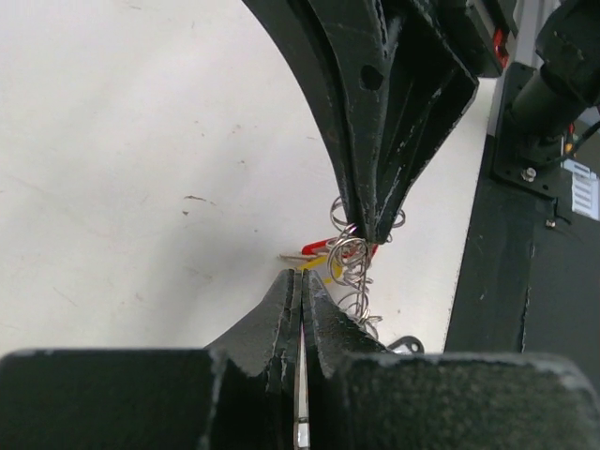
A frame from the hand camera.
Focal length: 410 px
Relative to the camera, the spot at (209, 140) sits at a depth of 386 millimetres.
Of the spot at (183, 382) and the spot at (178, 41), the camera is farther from the spot at (178, 41).
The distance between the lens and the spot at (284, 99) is 425 millimetres.
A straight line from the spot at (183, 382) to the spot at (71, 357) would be 10 millimetres long.
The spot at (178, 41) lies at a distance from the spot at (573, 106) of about 412 millimetres.
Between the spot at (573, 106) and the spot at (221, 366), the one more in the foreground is the spot at (221, 366).
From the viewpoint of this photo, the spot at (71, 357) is 34 millimetres away.
